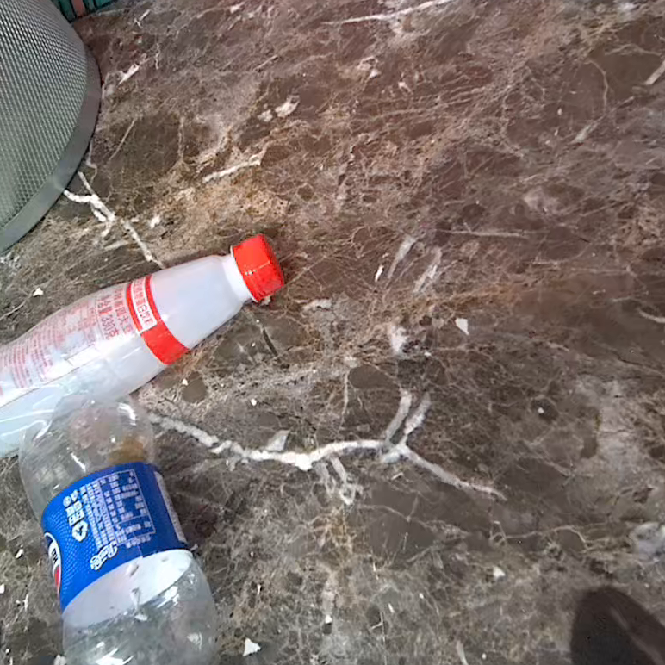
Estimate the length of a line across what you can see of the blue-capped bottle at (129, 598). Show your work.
Actual span ≈ 5.8 cm
Edges: (62, 614), (205, 580)
Apparent span = √((205 - 62)² + (614 - 580)²) = 147 px
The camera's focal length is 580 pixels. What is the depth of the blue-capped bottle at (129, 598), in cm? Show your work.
Distance = focal length · actual span / apparent span = 580 · 5.8 / 147 = 22.9 cm
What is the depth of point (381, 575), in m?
0.243
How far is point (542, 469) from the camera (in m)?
0.230
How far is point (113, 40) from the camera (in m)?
0.480
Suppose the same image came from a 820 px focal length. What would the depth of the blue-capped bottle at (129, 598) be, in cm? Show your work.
Distance = focal length · actual span / apparent span = 820 · 5.8 / 147 = 32.4 cm
